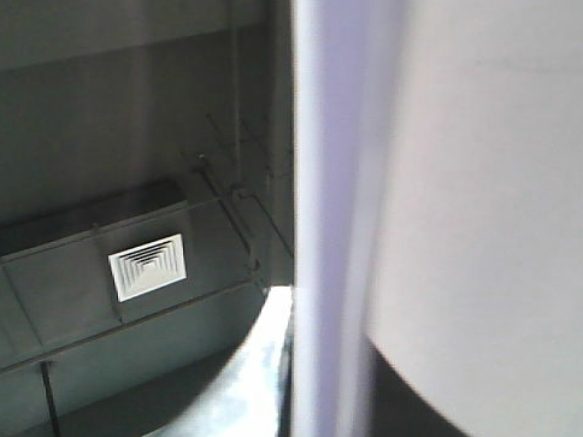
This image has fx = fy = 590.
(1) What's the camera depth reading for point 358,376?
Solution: 85 mm
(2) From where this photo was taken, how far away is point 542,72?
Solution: 338 mm
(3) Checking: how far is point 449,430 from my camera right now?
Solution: 71 mm
